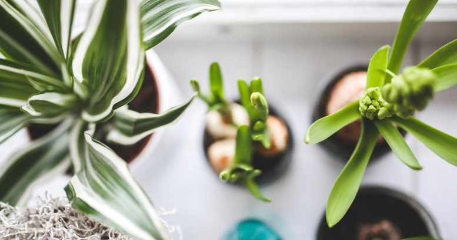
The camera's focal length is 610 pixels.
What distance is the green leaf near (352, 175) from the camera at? 0.481 meters
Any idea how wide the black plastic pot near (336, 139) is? 0.086 meters
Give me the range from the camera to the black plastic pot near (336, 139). 0.571 meters
